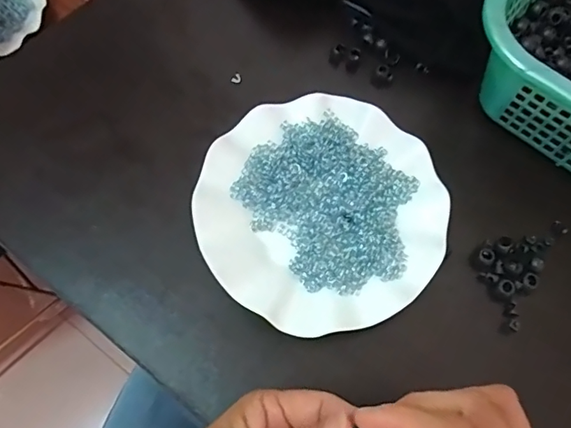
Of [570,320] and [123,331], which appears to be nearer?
[123,331]

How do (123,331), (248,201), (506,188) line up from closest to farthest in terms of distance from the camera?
(123,331), (248,201), (506,188)

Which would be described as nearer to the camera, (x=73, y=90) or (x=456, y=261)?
(x=456, y=261)

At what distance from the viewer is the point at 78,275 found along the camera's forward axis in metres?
0.35

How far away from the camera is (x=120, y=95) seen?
41.3cm

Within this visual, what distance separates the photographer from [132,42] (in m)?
0.42

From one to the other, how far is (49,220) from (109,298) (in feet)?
0.26

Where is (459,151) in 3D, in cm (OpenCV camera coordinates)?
(16.3, -5.9, 43.2)

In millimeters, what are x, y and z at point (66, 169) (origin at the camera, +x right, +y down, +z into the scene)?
(-173, -36, 389)

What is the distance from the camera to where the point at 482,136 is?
0.42 metres

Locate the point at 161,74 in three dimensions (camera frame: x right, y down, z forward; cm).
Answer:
(-10.6, -12.1, 41.7)

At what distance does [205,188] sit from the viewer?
1.170 ft

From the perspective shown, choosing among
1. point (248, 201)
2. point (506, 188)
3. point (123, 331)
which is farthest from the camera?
point (506, 188)

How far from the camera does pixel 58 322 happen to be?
1.04 m

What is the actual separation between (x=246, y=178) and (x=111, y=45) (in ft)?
0.59

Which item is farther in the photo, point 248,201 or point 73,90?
point 73,90

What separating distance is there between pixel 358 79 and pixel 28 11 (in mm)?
517

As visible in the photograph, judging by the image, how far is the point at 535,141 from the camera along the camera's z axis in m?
0.38

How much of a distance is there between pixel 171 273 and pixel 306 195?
0.12 metres

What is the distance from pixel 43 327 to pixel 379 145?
2.967 ft

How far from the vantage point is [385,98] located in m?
0.44

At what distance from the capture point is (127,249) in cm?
36.3

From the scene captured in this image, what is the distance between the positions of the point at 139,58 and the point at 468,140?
30.3 centimetres
